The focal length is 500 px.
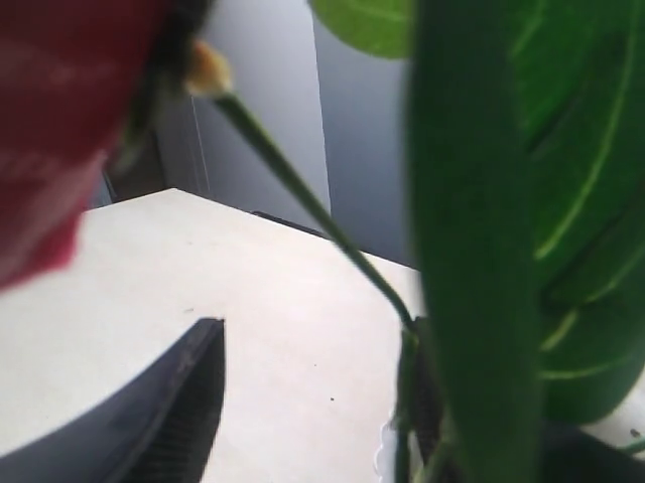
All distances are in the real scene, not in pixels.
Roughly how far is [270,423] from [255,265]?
0.239 metres

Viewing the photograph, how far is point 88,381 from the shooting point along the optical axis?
1.224 ft

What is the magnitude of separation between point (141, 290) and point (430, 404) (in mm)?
454

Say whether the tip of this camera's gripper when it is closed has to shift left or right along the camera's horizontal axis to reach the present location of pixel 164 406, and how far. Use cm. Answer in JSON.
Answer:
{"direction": "left", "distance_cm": 2.4}

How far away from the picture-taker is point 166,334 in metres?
0.425

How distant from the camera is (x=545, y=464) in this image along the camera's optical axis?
2.49 inches

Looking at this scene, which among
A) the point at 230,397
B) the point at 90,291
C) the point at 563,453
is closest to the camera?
the point at 563,453

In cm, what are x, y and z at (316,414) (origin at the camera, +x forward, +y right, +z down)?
(32.2, -0.3, 12.6)

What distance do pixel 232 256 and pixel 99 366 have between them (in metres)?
0.205

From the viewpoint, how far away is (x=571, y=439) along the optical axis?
70 mm

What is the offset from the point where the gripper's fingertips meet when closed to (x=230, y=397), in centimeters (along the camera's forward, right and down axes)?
(22.3, -6.2, 9.1)

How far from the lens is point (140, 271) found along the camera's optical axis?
55.1 centimetres

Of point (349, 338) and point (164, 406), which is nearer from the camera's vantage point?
point (164, 406)

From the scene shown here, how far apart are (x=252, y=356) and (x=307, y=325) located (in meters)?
0.057

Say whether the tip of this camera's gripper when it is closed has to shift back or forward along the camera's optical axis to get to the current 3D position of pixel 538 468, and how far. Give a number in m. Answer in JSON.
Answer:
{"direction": "back", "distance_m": 0.058}

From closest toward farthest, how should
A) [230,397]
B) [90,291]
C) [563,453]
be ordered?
[563,453] < [230,397] < [90,291]

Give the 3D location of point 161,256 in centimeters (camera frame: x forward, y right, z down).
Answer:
(58.5, -18.7, 4.4)

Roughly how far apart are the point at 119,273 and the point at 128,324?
120mm

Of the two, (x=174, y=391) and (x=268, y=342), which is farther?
(x=268, y=342)

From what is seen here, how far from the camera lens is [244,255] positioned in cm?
56.9

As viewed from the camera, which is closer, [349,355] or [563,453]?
[563,453]

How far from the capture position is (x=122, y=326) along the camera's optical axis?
44.4 cm

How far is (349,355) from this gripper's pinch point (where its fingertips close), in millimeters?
267

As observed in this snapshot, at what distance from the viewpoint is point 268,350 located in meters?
0.390

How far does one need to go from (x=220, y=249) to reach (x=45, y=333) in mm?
203

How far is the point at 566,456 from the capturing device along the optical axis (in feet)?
0.215

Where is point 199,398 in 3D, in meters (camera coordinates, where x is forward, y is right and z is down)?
(0.095, -0.023, 0.034)
